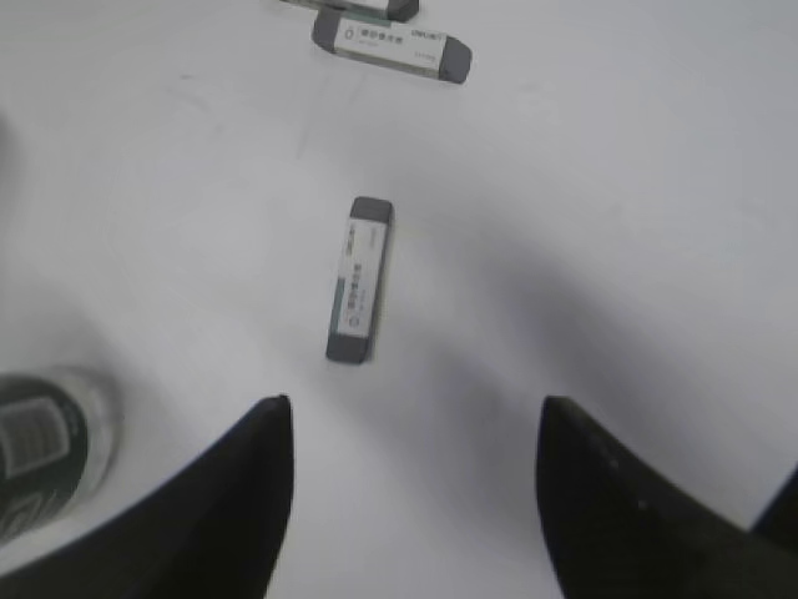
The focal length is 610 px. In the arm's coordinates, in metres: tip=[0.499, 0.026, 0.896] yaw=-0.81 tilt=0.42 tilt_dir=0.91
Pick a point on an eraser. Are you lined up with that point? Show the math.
Eraser: at (380, 43)
Where the gripper would land: (427, 386)
Offset right in the image ~ -0.020 m
Offset up in the image ~ 0.132 m
Image right, in the arm's axes = (cos(yaw), sin(yaw)) = (cos(-0.81), sin(-0.81)) = (0.689, -0.724)
Image up, in the arm's axes = (-sin(yaw), cos(yaw)) = (0.724, 0.689)
Move = offset right * image right + offset up * image up = -0.020 * (0.689, -0.724) + 0.132 * (0.724, 0.689) = (0.082, 0.105) m
New position = tip + move = (0.499, 0.026) + (0.082, 0.105) = (0.581, 0.131) m
Length of the move = sqrt(0.082**2 + 0.105**2) = 0.133 m
Lined up (within 0.02 m)? 0.133 >= 0.02, so no
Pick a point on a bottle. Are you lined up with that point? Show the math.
Bottle: at (59, 423)
Where the gripper would land: (427, 386)
Offset right in the image ~ -0.121 m
Offset up in the image ~ -0.009 m
Image right, in the arm's axes = (cos(yaw), sin(yaw)) = (cos(-0.81), sin(-0.81)) = (0.689, -0.724)
Image up, in the arm's axes = (-sin(yaw), cos(yaw)) = (0.724, 0.689)
Move = offset right * image right + offset up * image up = -0.121 * (0.689, -0.724) + (-0.009) * (0.724, 0.689) = (-0.090, 0.081) m
New position = tip + move = (0.499, 0.026) + (-0.090, 0.081) = (0.409, 0.107) m
Length of the move = sqrt((-0.090)**2 + 0.081**2) = 0.121 m
Lined up (within 0.02 m)? 0.121 >= 0.02, so no
